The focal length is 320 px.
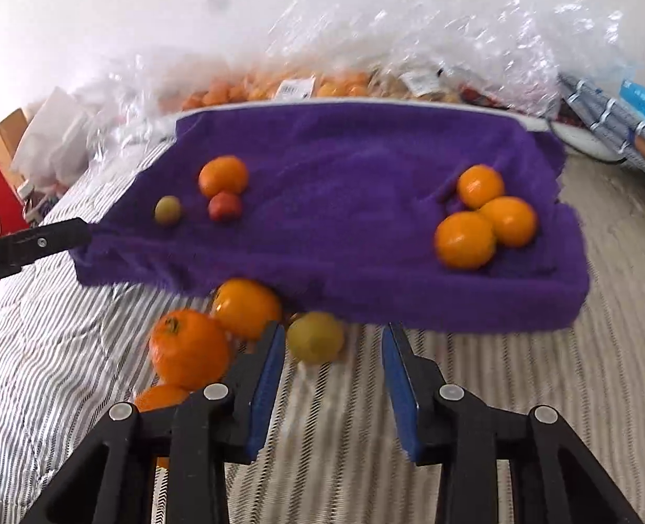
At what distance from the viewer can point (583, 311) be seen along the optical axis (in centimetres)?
14.8

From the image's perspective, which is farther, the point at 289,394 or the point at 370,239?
the point at 370,239

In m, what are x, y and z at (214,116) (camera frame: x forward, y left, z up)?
(0.313, 0.119, 0.157)

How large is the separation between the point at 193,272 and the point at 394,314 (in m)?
0.115

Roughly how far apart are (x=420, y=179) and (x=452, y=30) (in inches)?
9.23

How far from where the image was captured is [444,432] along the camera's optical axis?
0.210 ft

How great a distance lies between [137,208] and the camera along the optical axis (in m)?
0.234

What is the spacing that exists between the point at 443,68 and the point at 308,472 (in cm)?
36.7

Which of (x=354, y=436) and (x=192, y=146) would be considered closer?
(x=354, y=436)

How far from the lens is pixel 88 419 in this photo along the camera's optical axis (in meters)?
0.140

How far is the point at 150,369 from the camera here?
16.4 centimetres

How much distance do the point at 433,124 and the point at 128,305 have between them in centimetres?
29.7

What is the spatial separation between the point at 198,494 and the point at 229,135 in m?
0.321

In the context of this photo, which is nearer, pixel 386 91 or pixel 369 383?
pixel 369 383

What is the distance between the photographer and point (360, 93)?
0.335 metres

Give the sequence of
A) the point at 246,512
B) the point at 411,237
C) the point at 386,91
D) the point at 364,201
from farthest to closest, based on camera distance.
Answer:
the point at 386,91
the point at 364,201
the point at 411,237
the point at 246,512

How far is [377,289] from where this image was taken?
5.88 inches

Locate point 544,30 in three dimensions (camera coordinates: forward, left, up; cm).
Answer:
(19.4, -21.4, 22.3)

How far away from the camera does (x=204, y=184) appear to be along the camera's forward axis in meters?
0.239

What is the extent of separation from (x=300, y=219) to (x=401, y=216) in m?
0.070

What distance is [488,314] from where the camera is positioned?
142 millimetres

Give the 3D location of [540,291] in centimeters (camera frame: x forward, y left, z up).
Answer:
(12.7, -10.2, -1.5)

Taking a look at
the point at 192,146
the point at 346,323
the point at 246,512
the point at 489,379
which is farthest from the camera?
the point at 192,146
